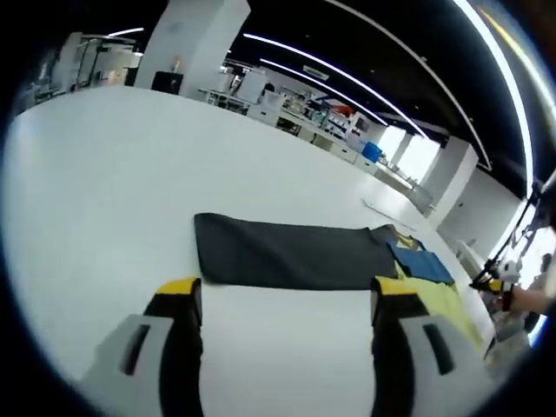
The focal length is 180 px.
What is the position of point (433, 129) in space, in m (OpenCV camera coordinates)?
(4.272, -2.188, 3.667)

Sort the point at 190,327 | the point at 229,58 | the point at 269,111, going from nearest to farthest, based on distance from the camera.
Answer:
1. the point at 190,327
2. the point at 269,111
3. the point at 229,58

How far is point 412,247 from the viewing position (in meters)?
0.409

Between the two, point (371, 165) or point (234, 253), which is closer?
point (234, 253)

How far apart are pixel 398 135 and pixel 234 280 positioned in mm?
7097

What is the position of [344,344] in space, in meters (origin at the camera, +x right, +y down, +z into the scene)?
(0.060, 0.143, 0.140)

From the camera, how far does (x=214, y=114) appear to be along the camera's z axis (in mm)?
739

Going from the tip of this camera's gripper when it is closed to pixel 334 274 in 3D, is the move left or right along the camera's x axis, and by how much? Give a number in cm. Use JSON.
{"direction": "right", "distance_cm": 6.7}

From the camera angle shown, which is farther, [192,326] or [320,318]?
[320,318]

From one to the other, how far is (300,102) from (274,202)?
20.581 ft

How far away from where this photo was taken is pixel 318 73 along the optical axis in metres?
4.810

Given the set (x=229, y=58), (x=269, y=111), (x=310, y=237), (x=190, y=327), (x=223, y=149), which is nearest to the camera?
(x=190, y=327)

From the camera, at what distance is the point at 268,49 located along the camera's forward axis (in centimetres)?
395.6

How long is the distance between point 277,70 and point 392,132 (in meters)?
4.669

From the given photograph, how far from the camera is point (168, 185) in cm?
23.4

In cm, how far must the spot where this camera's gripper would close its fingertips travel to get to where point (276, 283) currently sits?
6.2

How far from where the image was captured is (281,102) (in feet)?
6.792

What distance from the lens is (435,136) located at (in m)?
4.004

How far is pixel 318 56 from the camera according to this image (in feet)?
11.612

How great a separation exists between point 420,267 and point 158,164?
1.957ft

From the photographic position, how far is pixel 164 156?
291mm

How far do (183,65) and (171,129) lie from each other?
206.5 cm

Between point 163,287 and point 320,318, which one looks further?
point 320,318

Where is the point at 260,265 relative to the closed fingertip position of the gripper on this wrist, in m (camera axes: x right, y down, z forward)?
(-0.024, 0.014, 0.063)

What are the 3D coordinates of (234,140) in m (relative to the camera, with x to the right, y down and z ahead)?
(-0.155, -0.195, 0.518)

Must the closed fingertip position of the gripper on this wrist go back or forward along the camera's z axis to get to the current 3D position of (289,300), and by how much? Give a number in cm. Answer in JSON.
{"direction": "forward", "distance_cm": 4.6}

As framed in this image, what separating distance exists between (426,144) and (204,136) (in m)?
6.539
